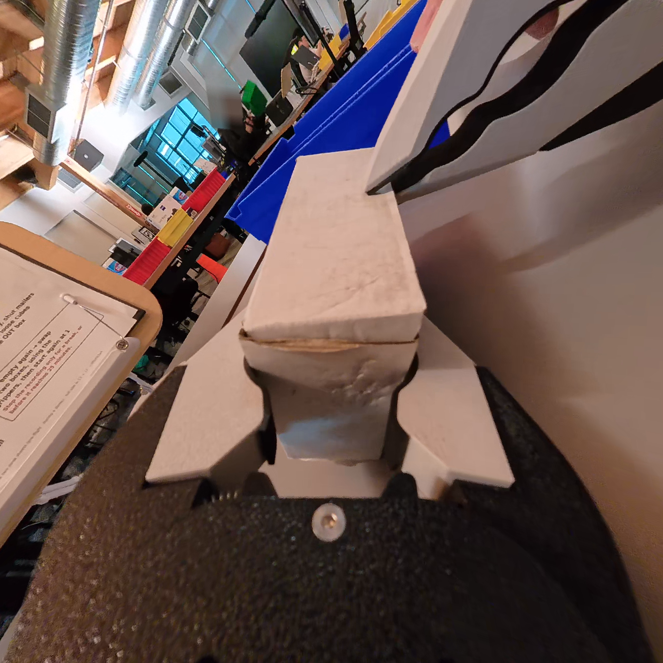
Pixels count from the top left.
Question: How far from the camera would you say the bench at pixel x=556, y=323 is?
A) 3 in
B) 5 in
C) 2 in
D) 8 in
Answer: B

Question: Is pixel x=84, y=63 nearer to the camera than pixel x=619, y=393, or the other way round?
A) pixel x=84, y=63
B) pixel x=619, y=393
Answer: B

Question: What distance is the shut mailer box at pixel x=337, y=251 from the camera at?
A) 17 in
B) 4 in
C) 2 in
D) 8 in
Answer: B

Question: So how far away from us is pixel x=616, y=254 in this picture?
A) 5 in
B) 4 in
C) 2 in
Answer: A

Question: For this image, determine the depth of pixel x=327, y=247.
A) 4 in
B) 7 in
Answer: A

